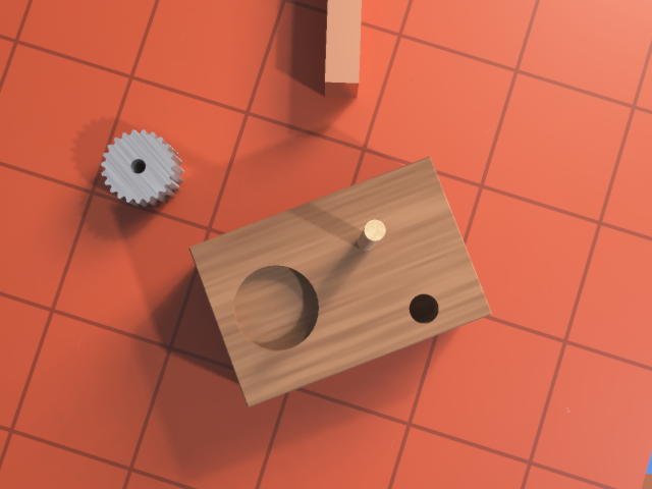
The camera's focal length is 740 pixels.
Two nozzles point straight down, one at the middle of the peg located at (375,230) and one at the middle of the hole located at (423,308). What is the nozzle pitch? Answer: 4 cm.
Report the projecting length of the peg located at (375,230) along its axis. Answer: 6 cm.
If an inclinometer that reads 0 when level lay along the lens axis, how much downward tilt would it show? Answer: 86°.
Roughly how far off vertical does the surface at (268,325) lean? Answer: 90°.
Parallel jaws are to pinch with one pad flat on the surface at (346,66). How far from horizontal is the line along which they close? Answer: 90°.
